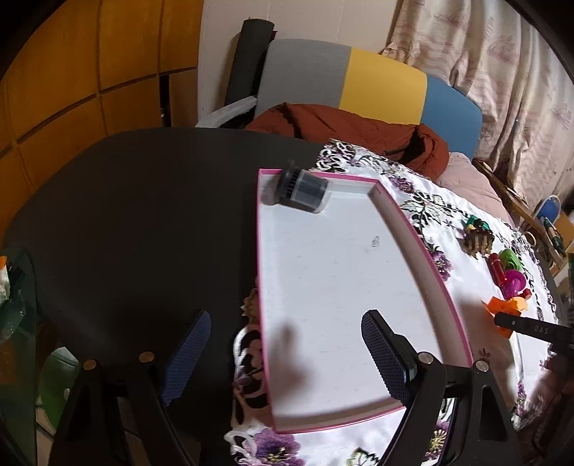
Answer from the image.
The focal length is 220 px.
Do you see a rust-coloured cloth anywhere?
yes
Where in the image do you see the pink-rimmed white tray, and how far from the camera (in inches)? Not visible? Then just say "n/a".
(x=423, y=251), 8.8 inches
